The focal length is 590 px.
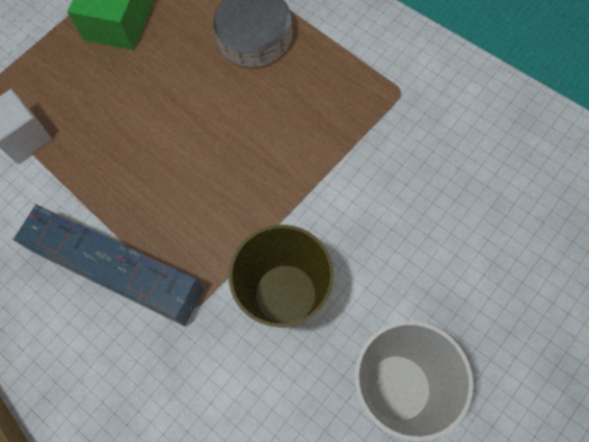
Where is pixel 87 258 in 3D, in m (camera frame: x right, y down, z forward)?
(-0.192, 0.035, 0.542)

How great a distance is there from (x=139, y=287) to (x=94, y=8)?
0.312 metres

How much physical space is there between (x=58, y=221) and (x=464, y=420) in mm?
413

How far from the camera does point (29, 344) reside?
55.9cm

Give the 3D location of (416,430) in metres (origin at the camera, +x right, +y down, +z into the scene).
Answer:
(0.093, 0.161, 0.461)

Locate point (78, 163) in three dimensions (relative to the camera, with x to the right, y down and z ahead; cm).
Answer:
(-23.0, -6.1, 62.1)

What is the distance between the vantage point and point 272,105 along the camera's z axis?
0.635m

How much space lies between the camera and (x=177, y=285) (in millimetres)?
530

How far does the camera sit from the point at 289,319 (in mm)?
554

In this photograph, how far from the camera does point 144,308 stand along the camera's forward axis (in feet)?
1.860

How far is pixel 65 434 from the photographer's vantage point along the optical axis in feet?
1.740

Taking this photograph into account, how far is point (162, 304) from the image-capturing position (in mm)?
525

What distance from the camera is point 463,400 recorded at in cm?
44.2

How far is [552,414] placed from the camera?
0.523 metres
